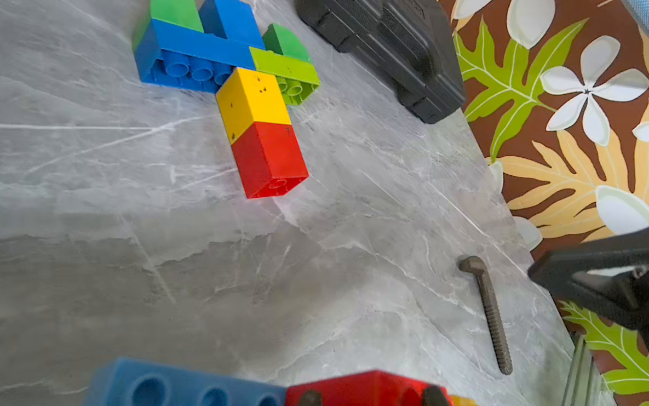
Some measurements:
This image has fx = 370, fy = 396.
pixel [557, 108] or the case seen at [374, 7] farther away: pixel [557, 108]
range to pixel [68, 217]: 19 centimetres
pixel [557, 108] / the case seen at [374, 7] distance: 40 centimetres
pixel [254, 201] vs pixel [507, 270] nearer camera: pixel [254, 201]
pixel [10, 40] camera distance: 20 centimetres
